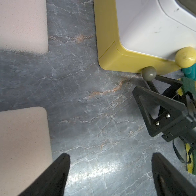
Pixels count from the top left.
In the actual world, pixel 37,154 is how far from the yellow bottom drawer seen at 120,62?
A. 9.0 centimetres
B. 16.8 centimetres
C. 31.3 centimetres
B.
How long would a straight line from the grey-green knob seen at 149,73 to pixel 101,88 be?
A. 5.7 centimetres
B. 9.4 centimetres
B.
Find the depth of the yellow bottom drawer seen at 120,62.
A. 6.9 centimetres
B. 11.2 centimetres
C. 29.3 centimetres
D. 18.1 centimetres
D.
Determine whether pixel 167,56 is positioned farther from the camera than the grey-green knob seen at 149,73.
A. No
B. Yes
A.
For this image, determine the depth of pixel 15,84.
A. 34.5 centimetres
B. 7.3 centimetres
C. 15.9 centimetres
C.
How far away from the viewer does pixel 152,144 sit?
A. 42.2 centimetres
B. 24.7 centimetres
B.
